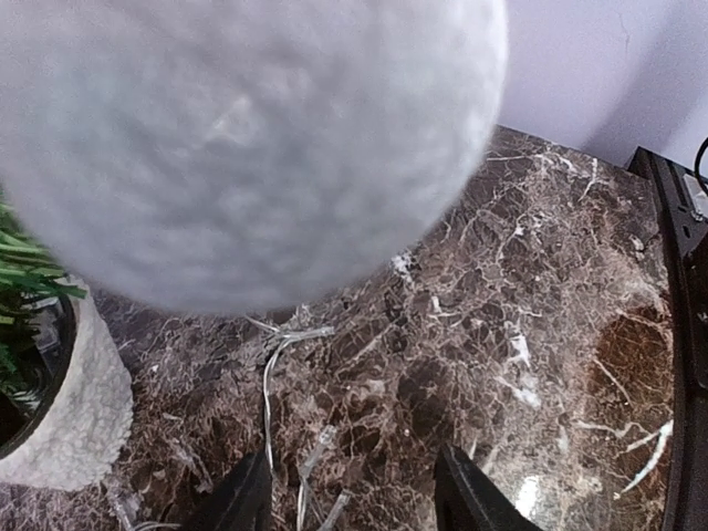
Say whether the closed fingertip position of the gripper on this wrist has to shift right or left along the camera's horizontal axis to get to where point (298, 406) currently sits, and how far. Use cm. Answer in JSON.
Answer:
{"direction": "left", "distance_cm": 2.5}

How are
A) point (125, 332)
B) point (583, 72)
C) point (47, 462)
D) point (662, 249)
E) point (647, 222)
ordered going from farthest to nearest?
point (583, 72)
point (647, 222)
point (662, 249)
point (125, 332)
point (47, 462)

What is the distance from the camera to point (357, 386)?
181mm

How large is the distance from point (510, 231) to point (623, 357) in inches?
4.57

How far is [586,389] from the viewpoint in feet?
0.554

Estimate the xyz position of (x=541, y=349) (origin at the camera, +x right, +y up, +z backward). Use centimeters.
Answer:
(10.9, -4.5, -18.8)

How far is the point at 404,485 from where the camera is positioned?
0.147 m

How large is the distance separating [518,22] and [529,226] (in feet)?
0.836

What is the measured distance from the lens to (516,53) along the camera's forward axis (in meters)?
0.352

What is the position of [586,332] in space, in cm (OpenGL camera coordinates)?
(14.4, -3.9, -19.2)

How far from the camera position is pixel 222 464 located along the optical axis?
15.5cm

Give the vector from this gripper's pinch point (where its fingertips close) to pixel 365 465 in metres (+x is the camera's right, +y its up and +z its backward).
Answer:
(0.007, -0.035, -0.062)

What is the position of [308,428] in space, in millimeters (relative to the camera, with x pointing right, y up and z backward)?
(-17, -76, -167)

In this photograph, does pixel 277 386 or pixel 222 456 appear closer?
pixel 222 456

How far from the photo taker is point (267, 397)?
0.582ft

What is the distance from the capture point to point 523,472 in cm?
14.6

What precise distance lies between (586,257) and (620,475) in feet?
0.494

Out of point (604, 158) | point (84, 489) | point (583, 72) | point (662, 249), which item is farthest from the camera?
point (604, 158)

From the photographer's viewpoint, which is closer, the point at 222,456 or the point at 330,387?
the point at 222,456

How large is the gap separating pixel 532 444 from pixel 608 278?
13.6 cm

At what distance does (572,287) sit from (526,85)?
282mm

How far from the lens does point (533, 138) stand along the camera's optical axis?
33.7 cm

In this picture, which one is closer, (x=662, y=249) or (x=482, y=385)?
(x=482, y=385)

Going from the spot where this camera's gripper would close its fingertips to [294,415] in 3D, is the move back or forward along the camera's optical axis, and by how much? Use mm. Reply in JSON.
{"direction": "forward", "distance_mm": 79}

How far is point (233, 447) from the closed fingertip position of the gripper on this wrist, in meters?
0.092

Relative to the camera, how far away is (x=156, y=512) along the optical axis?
13.6 centimetres

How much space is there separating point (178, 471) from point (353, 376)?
0.099 meters
